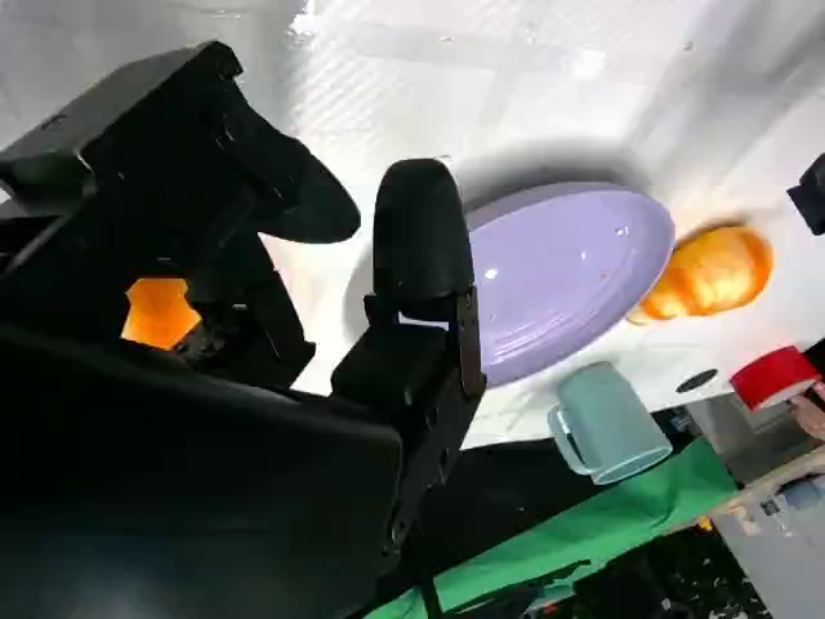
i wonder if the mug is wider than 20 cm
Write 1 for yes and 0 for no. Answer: 0
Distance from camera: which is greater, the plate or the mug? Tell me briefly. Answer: Farther: the mug
